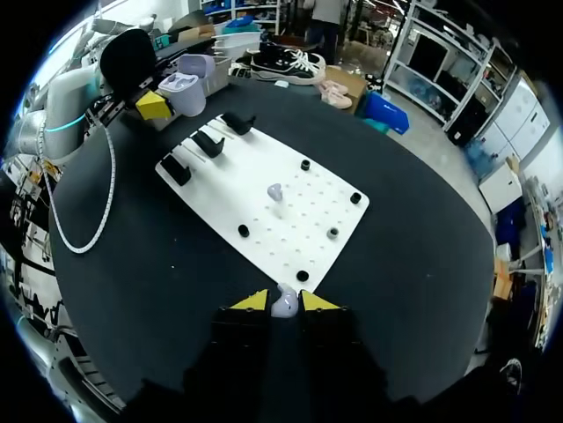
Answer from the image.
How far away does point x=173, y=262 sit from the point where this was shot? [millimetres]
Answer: Roughly 196 mm.
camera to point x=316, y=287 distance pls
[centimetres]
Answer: Roughly 19.3 cm.
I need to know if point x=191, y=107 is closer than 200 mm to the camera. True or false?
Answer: True.
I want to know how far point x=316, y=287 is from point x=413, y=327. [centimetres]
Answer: Roughly 15.3 cm.
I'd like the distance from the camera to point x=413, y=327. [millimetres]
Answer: Roughly 173 mm.
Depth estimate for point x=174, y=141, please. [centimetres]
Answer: Roughly 27.5 cm.
